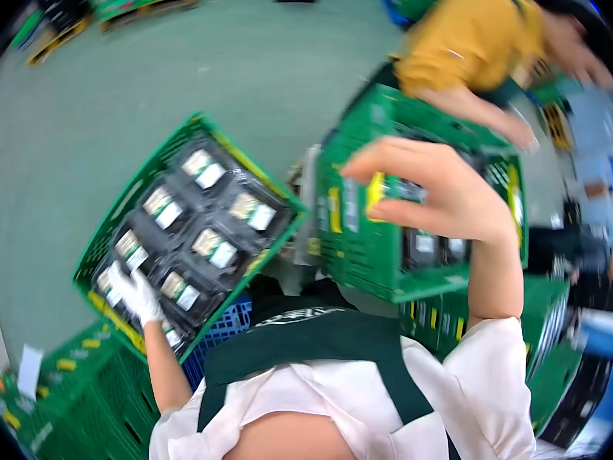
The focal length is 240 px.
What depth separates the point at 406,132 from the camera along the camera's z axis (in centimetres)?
49.9

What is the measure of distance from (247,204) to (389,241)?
0.341 metres

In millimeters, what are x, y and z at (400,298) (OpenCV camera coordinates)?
(159, 115, 365)

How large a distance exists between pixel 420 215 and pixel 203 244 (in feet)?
1.635

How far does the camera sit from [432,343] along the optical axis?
1124 mm

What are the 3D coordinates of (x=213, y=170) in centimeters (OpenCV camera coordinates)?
(-23.0, -14.7, 53.8)

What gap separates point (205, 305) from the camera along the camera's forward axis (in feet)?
1.759

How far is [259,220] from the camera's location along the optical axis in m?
0.561

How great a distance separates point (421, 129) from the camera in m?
0.506

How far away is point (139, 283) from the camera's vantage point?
417mm

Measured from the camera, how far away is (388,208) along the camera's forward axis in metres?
0.169

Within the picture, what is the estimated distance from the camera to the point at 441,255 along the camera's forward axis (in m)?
0.597

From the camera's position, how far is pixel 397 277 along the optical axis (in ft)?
1.216

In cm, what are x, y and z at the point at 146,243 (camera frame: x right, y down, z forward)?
(-40.5, 3.2, 49.4)

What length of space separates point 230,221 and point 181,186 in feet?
0.519

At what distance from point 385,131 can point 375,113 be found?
0.041 metres
